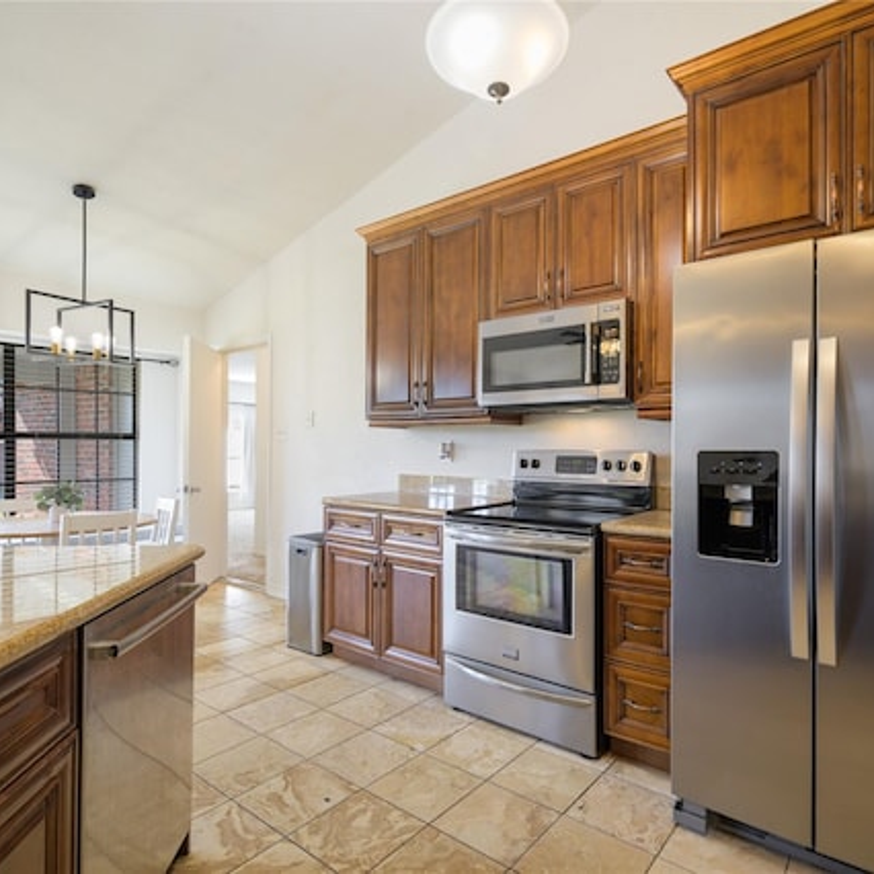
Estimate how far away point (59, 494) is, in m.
4.04
